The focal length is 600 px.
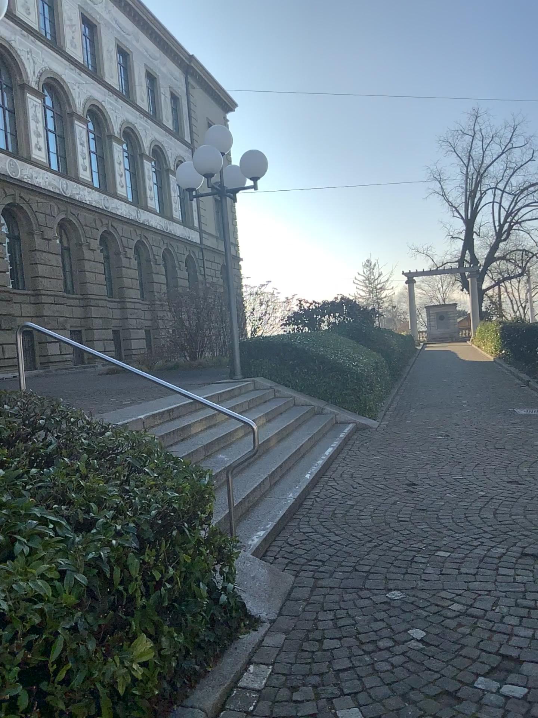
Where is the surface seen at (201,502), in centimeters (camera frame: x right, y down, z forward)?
(-35, 79, 313)

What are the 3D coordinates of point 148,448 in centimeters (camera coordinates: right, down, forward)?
(-67, 54, 332)

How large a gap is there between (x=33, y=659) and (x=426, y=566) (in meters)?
2.70

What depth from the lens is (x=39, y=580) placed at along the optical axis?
201cm

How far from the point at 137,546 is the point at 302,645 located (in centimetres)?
108

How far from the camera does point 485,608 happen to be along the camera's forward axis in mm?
3225

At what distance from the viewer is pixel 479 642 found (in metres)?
2.90

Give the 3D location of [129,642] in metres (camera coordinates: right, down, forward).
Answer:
(-0.54, 1.12, 2.30)

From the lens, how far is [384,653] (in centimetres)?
288

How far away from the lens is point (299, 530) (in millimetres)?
4648

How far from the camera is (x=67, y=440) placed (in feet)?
9.84

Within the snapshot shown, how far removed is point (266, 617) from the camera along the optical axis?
10.9ft

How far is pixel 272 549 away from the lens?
4.29m

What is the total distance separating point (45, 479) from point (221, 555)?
109 centimetres

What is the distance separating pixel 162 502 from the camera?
278cm
